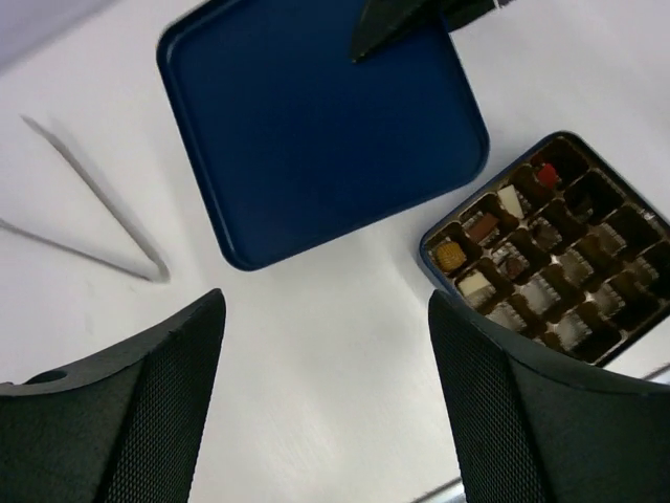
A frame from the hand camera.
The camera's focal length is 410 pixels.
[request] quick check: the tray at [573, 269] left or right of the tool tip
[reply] Looks like right.
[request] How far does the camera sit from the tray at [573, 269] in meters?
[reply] It's roughly 0.398 m from the lens.
